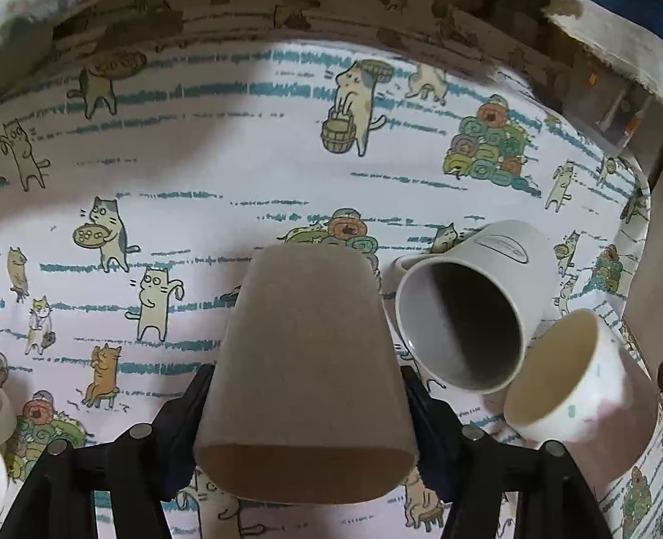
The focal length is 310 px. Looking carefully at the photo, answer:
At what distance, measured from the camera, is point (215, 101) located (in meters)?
0.128

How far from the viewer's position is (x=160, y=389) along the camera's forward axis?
5.61 inches

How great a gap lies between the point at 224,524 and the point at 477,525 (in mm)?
120

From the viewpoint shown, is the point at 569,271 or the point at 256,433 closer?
the point at 256,433

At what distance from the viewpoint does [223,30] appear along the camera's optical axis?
0.116 m

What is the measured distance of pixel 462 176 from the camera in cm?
18.8

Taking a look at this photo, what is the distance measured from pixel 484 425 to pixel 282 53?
0.234m

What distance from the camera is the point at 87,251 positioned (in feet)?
0.508

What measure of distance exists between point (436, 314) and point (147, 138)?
0.678ft

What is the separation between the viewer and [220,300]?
19.0cm

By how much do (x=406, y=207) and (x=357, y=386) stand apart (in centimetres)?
14.1

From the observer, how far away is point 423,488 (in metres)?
0.129

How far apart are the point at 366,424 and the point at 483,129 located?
18.1cm

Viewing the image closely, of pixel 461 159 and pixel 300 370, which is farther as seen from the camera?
pixel 461 159

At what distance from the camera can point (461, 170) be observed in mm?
185

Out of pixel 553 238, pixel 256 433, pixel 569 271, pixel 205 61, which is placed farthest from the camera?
pixel 569 271

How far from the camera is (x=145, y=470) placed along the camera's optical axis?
0.054 m

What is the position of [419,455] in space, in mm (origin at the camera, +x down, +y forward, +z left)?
(55, 79, -28)

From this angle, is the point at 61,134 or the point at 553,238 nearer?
the point at 61,134

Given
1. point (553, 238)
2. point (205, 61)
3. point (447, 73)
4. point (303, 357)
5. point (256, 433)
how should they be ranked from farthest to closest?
point (553, 238), point (447, 73), point (205, 61), point (303, 357), point (256, 433)

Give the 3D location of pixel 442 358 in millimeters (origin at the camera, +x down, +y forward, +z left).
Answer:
(56, 185, -73)

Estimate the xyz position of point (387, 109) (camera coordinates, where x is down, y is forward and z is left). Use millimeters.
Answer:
(-87, 150, -32)

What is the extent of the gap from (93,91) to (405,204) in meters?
0.197
